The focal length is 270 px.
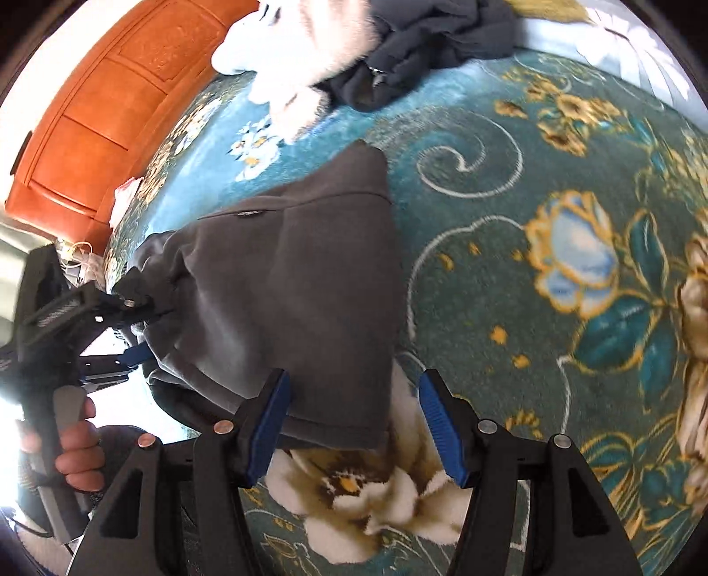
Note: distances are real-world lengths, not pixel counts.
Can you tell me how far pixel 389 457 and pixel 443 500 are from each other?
4.4 centimetres

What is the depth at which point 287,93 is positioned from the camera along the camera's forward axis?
245 mm

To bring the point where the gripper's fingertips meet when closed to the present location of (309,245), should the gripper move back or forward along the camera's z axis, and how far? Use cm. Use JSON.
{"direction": "forward", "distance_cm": 2.8}

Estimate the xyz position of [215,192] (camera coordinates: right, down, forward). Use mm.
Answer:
(-202, -158, 331)

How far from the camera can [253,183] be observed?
0.28 metres

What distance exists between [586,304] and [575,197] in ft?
0.24

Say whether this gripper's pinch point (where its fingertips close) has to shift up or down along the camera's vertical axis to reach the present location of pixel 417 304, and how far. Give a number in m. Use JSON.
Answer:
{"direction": "up", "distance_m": 0.035}

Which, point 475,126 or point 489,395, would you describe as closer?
point 489,395

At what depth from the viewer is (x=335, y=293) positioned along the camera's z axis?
148 millimetres

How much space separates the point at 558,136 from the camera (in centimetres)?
13.7

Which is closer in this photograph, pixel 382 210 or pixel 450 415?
pixel 450 415

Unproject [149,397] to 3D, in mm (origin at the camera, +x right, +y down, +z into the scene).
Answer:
(-321, 148, 314)

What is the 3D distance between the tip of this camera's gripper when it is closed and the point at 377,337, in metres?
0.03

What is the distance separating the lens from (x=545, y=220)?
0.13 meters

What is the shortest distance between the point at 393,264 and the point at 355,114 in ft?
0.64

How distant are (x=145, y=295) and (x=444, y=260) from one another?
20.8cm

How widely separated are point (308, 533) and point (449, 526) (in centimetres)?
10.6

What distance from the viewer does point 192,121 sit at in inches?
22.21

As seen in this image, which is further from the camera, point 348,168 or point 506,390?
point 348,168

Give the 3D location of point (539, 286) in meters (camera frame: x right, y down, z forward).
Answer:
(0.105, -0.009, 0.130)

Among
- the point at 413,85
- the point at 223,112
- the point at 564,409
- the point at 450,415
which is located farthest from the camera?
the point at 223,112

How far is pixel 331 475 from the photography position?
0.15m

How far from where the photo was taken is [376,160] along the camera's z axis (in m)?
0.17

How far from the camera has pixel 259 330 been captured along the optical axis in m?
0.15

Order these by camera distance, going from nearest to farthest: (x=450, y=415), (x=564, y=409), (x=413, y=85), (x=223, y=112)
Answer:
(x=450, y=415)
(x=564, y=409)
(x=413, y=85)
(x=223, y=112)

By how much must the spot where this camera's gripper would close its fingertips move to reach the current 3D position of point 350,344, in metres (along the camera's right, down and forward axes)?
(-0.004, -0.014, 0.013)

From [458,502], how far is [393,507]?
0.04 metres
